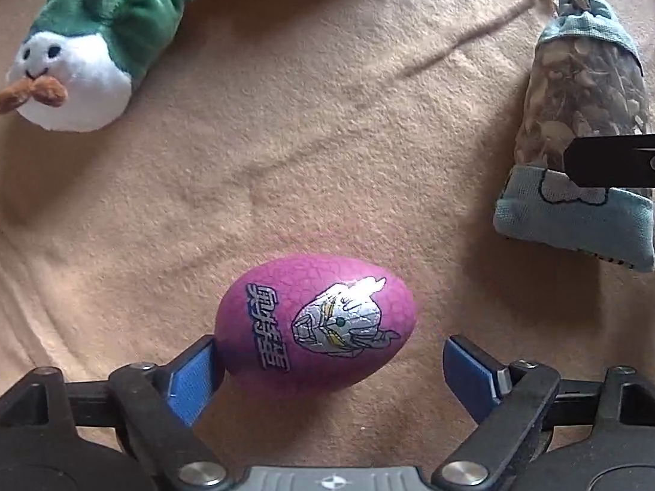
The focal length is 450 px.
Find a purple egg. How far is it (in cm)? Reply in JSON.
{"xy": [304, 323], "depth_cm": 11.8}
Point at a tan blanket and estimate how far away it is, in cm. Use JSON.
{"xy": [344, 107], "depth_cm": 19.0}
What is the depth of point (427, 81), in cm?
19.7
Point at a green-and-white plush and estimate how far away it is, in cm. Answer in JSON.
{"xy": [108, 21], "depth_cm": 14.0}
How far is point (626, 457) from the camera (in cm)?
5.3
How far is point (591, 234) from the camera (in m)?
0.157
